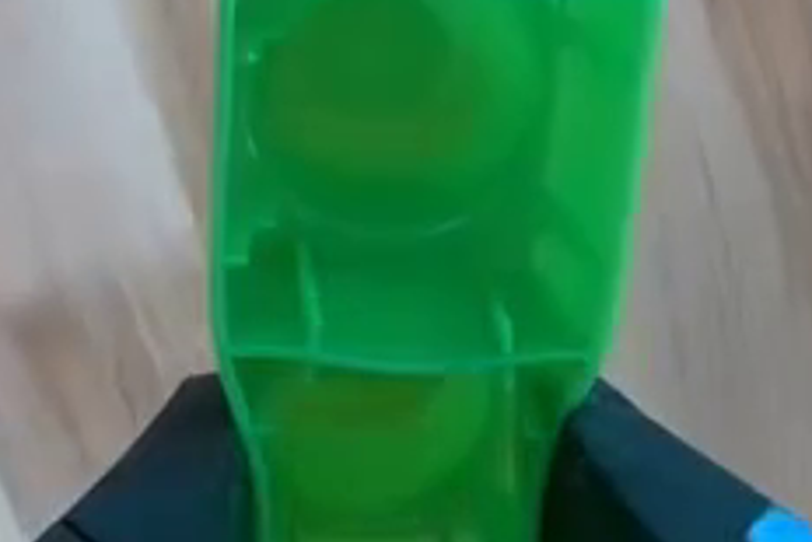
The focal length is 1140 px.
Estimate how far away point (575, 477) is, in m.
0.08
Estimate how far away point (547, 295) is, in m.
0.09
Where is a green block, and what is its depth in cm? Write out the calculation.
Position in the image: (439, 50)
Endpoints: (213, 295), (619, 310)
Span in the image = √((619 − 213)² + (310 − 295)²) = 406 px
True span ≈ 3.2 cm
Depth = focal length × true span / span in the image = 1140 × 3.2 / 406 = 9.0 cm
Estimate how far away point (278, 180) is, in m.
0.09
